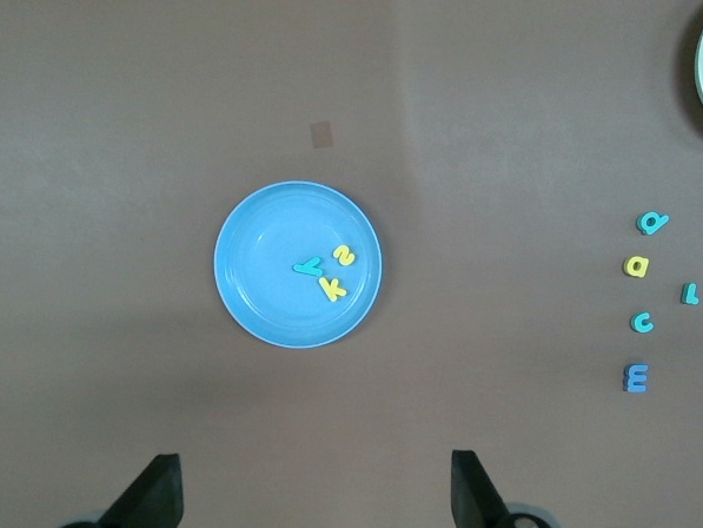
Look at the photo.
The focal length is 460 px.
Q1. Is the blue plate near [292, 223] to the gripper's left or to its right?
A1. Going by the photo, left.

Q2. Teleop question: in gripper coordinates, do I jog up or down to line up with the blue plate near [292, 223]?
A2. It's up.

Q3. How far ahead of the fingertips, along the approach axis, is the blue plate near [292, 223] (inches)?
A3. 15.7 inches from the fingertips.

